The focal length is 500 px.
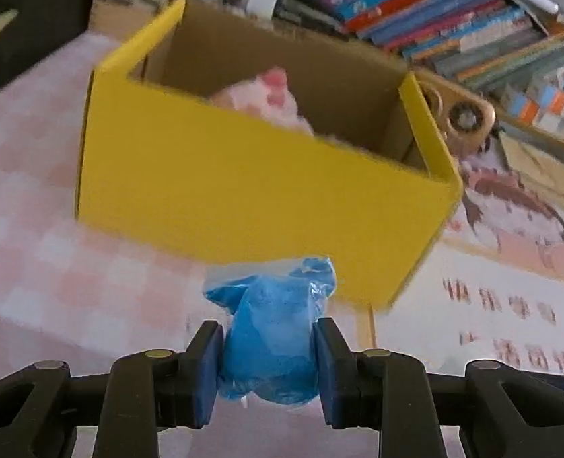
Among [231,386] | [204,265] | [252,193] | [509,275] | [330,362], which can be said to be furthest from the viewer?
[509,275]

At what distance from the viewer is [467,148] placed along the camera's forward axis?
0.649 metres

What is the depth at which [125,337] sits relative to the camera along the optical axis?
11.05 inches

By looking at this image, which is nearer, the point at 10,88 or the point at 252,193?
the point at 252,193

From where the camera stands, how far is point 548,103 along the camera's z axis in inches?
30.70

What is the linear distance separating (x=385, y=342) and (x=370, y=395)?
0.262m

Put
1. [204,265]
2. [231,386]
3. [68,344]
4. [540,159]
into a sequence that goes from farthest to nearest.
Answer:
[540,159]
[204,265]
[68,344]
[231,386]

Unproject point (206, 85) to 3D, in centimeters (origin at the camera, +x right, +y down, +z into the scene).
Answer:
(-7.6, -14.4, 48.7)

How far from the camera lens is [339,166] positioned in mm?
295

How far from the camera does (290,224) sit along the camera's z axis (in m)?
0.324

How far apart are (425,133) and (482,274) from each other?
163 millimetres

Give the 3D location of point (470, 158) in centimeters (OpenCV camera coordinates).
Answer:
(26.8, -9.9, 67.4)

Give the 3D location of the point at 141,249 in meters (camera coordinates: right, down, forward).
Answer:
(-0.097, 0.014, 0.338)

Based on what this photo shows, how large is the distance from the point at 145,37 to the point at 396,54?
0.590 m

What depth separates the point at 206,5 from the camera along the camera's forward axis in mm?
437

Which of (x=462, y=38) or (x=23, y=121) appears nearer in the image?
(x=23, y=121)

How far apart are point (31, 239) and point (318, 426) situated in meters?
0.221

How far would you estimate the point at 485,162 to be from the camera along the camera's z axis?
0.688m

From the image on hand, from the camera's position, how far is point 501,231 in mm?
538

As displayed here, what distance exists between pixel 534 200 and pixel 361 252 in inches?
17.30

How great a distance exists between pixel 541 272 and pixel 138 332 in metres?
0.427

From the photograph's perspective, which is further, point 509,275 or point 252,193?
point 509,275

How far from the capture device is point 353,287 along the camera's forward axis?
0.357 meters
